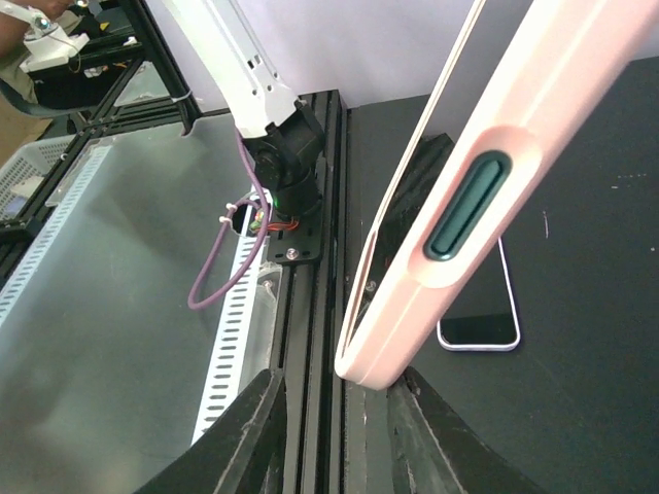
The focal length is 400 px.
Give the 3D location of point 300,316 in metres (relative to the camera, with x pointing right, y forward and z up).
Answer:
(-0.029, 0.459, -0.077)

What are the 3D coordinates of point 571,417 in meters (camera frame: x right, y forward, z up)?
(0.209, 0.338, -0.143)

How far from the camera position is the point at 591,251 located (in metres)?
0.433

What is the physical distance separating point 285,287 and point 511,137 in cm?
44.8

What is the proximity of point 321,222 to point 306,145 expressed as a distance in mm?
110

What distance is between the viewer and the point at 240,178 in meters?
0.646

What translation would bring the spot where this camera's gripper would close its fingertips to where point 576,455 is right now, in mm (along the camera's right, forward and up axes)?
(199, 225, -134)

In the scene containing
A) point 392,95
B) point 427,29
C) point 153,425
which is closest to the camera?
point 153,425

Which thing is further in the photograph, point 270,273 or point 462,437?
point 270,273

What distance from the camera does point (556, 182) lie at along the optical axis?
1.655ft

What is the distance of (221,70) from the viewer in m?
0.407

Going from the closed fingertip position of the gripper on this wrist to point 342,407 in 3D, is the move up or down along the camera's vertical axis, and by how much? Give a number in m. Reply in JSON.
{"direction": "down", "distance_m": 0.121}

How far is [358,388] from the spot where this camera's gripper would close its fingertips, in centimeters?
31.9

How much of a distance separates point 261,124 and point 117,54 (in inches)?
37.81

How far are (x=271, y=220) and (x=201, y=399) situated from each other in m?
0.241

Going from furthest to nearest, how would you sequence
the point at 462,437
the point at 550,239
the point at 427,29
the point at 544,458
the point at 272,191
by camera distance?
the point at 427,29, the point at 272,191, the point at 550,239, the point at 544,458, the point at 462,437

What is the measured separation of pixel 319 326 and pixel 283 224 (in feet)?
0.498

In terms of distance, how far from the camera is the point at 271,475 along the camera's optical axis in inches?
3.18

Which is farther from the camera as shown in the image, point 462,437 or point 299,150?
point 299,150

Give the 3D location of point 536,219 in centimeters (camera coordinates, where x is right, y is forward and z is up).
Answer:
(25.1, 47.5, 3.4)

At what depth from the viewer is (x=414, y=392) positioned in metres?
0.076

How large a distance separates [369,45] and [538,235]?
44.7 centimetres

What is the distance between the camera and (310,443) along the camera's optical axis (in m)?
0.372

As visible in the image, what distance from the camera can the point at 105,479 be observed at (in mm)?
389

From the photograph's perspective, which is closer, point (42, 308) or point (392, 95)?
point (42, 308)

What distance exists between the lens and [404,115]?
667mm

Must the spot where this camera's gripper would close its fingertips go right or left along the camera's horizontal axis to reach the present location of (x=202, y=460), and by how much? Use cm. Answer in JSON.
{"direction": "left", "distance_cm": 2.0}
